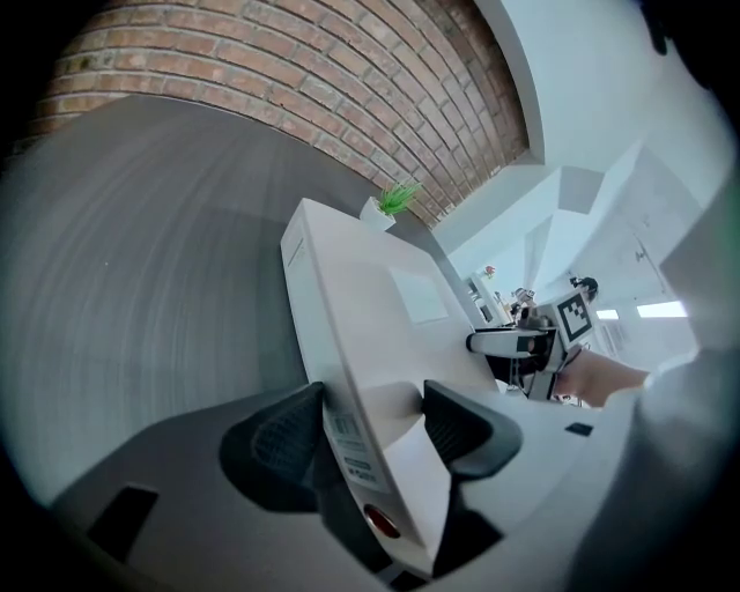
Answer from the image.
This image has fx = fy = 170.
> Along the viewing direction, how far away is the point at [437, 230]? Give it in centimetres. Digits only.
88.4
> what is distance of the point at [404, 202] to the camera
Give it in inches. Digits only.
11.6
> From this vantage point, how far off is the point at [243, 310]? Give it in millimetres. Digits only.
116
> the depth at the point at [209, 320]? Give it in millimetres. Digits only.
95
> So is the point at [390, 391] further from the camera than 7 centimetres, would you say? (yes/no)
yes
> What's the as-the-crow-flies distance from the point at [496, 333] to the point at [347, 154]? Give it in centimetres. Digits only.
62.9
